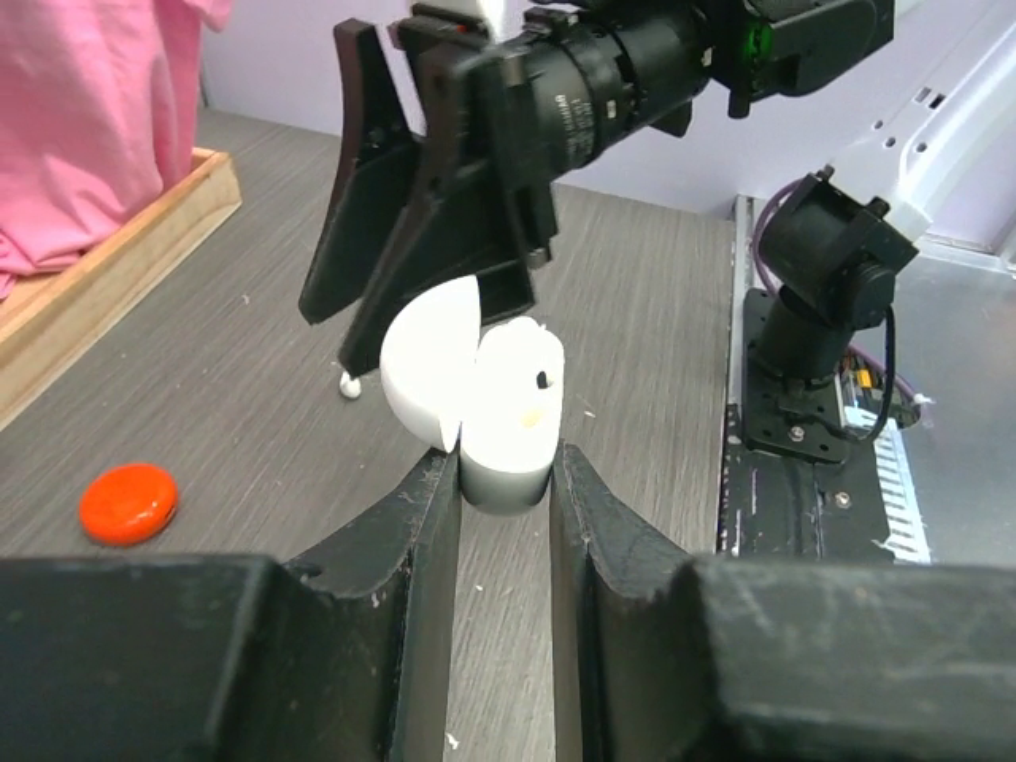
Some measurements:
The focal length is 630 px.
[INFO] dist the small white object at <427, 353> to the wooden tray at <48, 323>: 411 millimetres.
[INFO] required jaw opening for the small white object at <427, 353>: 20 millimetres.
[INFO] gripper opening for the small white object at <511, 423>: 19 millimetres.
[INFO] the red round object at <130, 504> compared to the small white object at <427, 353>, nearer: The small white object.
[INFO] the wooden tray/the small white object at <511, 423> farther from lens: The wooden tray.
